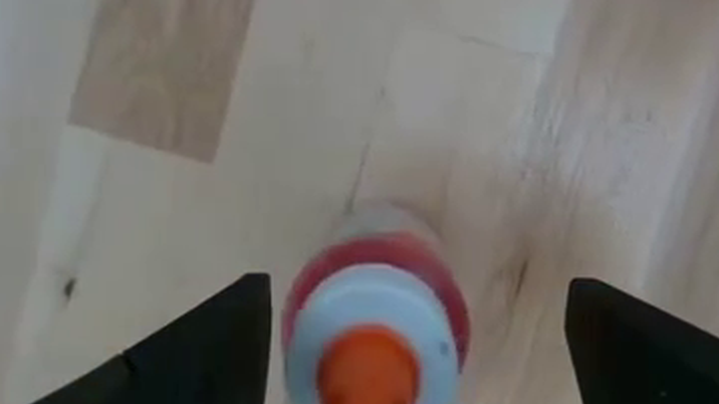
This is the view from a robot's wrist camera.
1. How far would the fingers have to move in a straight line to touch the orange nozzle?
2.1 centimeters.
